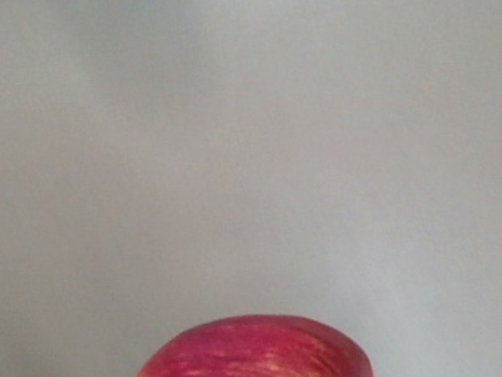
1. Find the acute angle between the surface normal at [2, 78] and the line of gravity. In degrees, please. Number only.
0
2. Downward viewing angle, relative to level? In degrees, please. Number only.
80
